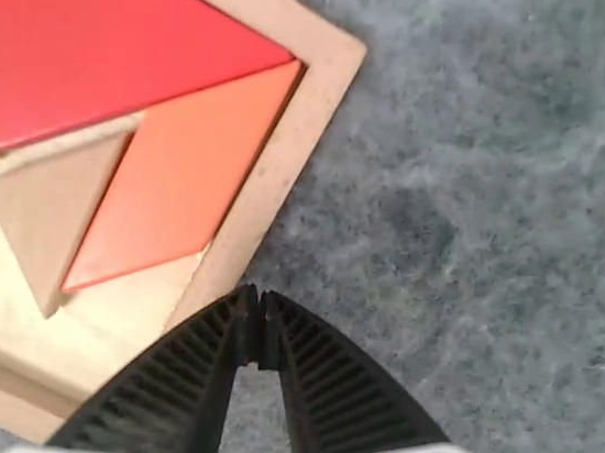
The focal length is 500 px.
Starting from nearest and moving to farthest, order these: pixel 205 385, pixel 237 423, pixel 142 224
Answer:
1. pixel 205 385
2. pixel 142 224
3. pixel 237 423

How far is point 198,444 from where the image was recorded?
86mm

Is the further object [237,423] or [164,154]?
[237,423]

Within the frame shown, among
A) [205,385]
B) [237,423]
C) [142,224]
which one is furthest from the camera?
[237,423]

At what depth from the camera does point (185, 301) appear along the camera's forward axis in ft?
0.388

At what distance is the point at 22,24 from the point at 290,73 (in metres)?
0.058

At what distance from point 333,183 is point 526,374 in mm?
74

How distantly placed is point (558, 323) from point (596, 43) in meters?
0.071

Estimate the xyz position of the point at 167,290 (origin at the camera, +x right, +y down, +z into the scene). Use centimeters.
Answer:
(-3.4, 1.6, 12.5)

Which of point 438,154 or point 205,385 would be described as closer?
point 205,385

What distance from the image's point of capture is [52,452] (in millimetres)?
73

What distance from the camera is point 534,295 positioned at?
0.441 feet

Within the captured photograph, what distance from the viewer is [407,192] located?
0.127 metres

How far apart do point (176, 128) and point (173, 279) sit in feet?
0.126

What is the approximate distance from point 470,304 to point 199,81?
0.088 m

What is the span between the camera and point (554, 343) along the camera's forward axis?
0.452 ft

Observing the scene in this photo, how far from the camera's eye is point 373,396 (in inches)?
3.63

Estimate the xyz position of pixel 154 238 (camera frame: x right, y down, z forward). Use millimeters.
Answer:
(-34, 3, 114)

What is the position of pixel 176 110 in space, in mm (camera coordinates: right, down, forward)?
(-28, -26, 109)

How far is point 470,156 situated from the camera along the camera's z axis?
126mm

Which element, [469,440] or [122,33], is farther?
[469,440]

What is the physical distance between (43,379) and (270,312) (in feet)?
0.209

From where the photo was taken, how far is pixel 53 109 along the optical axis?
0.350ft
